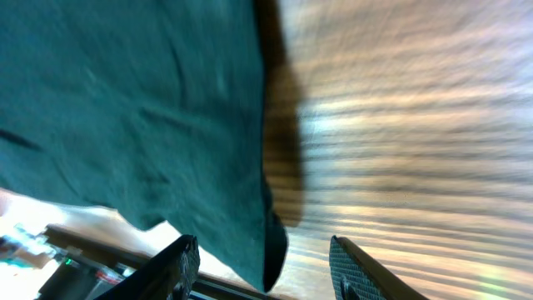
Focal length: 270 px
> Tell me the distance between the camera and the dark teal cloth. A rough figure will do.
That's 110 mm.
